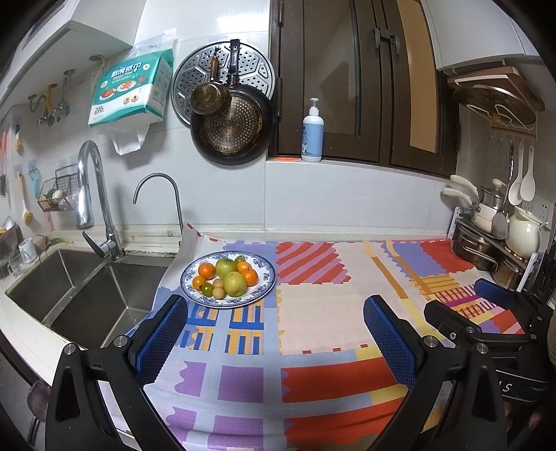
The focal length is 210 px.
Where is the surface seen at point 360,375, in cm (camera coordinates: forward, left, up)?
(25.3, -12.7, -21.1)

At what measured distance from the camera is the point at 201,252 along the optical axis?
0.583m

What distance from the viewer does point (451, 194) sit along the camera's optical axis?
551mm

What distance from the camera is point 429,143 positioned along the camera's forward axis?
0.585 m

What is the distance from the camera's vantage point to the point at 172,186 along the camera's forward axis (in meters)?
0.575

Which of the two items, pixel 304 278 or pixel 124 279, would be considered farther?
pixel 124 279

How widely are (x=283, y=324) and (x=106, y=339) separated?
1.889ft

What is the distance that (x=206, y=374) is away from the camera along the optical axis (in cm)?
25.5

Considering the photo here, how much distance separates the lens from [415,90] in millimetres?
505

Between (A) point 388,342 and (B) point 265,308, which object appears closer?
(A) point 388,342

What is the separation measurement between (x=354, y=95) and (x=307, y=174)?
0.325 m

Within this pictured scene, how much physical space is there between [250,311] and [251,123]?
428mm

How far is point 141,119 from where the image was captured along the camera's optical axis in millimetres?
401

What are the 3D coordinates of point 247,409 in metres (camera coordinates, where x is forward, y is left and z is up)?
(0.210, 0.036, -0.227)

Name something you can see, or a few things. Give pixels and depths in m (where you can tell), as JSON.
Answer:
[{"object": "soap bottle", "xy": [312, 134], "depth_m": 0.529}, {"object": "white kettle", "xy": [521, 236]}, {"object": "blue-rimmed plate", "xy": [265, 283], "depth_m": 0.454}, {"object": "steel sink", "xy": [70, 288]}]

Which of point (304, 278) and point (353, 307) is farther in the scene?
point (304, 278)

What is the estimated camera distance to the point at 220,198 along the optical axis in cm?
59.6

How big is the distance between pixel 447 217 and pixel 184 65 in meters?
1.032
